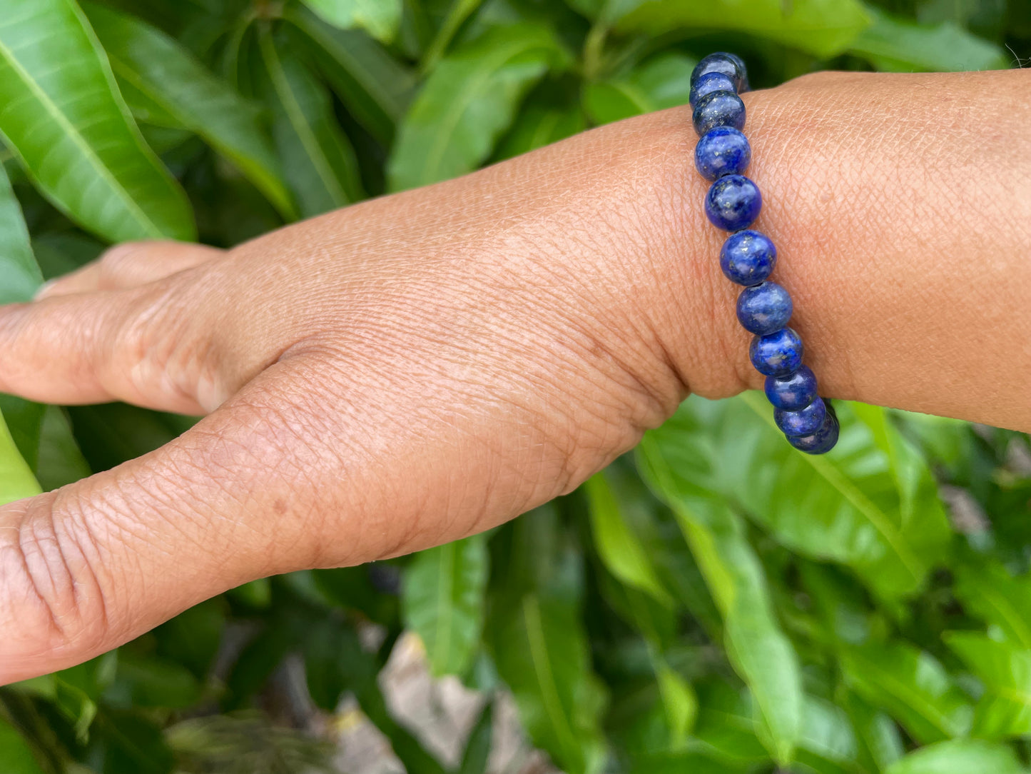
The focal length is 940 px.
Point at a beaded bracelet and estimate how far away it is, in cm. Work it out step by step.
Pixel: (755, 254)
Endpoints: (702, 59), (810, 452)
Apparent size = sqrt((810 - 702)^2 + (452 - 59)^2) = 408 px
Actual size ≈ 6.5 cm
Distance = focal length * actual size / apparent size = 940 * 6.5 / 408 = 15.0 cm
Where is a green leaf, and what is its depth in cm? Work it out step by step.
Pixel: (731, 582)
Endpoints: (660, 428), (793, 752)
Apparent size = sqrt((793 - 660)^2 + (752 - 428)^2) = 350 px
Actual size ≈ 8.5 cm
Distance = focal length * actual size / apparent size = 940 * 8.5 / 350 = 22.8 cm
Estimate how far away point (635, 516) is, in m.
0.264
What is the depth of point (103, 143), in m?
0.168
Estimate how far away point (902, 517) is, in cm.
22.7
